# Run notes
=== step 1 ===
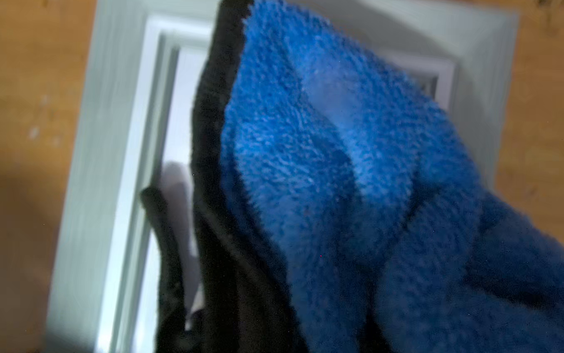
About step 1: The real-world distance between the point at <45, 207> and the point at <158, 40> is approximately 9cm.
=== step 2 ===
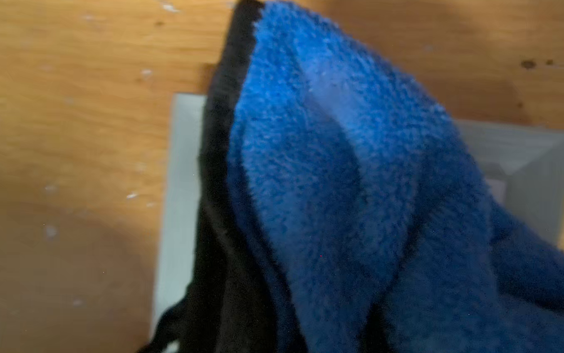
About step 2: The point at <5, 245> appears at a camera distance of 18cm.
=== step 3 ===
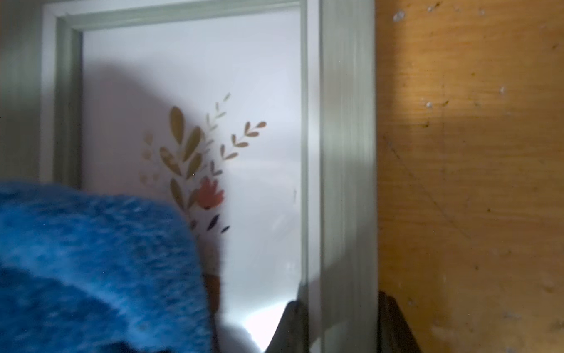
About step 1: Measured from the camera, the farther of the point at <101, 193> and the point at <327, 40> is the point at <101, 193>.
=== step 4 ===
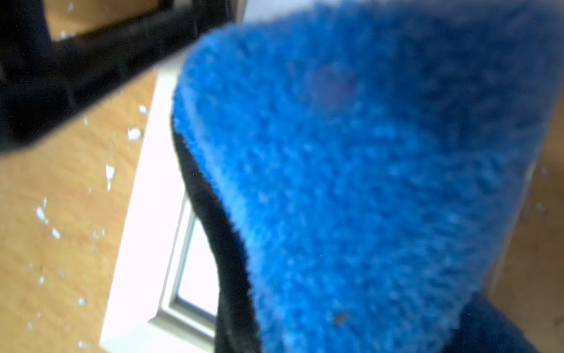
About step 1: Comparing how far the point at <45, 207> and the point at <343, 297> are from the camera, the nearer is the point at <343, 297>.
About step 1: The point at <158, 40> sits 11cm from the camera.
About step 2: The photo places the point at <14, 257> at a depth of 18cm.
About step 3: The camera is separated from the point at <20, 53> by 12cm.
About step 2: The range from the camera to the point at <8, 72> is 17cm.
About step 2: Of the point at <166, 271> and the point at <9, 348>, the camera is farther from the point at <9, 348>.
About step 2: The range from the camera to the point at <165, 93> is 14cm.
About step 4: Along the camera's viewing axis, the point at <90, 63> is 8cm out.
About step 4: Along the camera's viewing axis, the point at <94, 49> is 8cm out.
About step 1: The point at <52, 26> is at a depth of 14cm.
